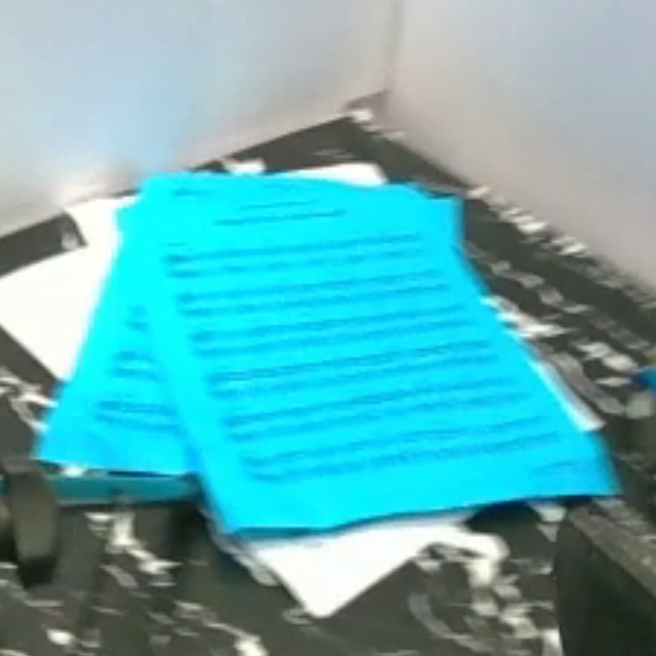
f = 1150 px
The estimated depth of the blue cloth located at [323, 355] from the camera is 0.65 meters.
